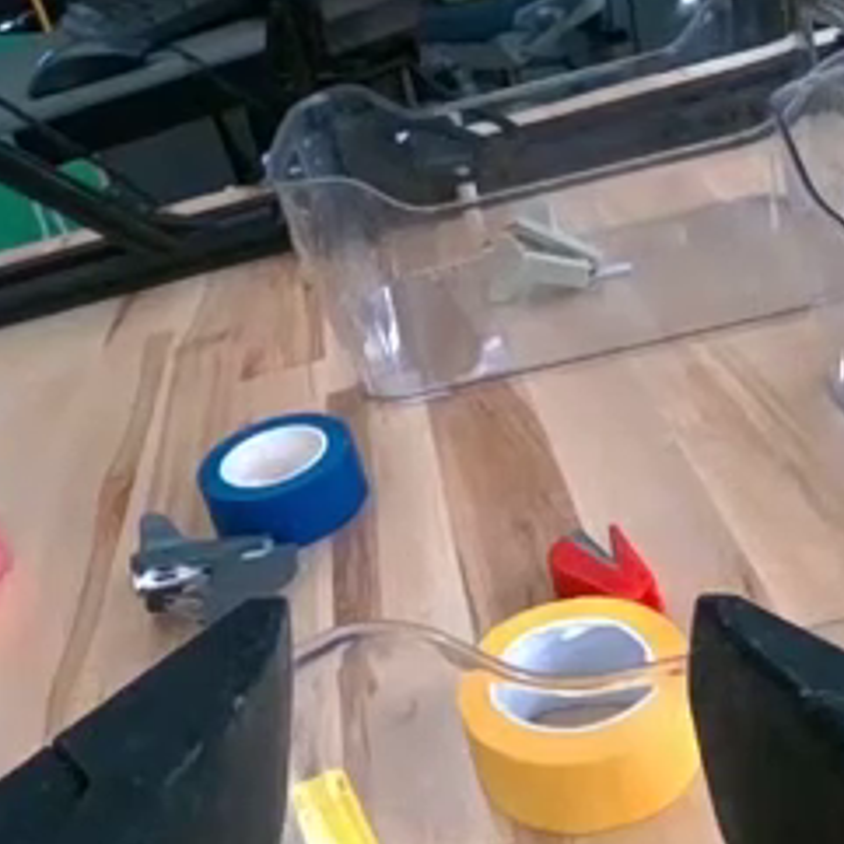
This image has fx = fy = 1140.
Query: Is the blue roll at pixel (281, 474) narrow enough for a 1 inch grip?
[a] No
[b] Yes
Result: [a] No
Query: quick one: does the yellow tape roll at pixel (583, 758) move right or left to get to the blue roll at pixel (281, 474)?
[a] right
[b] left
Result: [b] left
Query: With the yellow tape roll at pixel (583, 758) as the fixed target, is the blue roll at pixel (281, 474) moved down or up in the image?
[a] up
[b] down
Result: [b] down
Query: The blue roll at pixel (281, 474) is fixed. To meet it, should the yellow tape roll at pixel (583, 758) go farther from the camera or closer to the camera? Choose one of those two.
[a] closer
[b] farther
Result: [b] farther
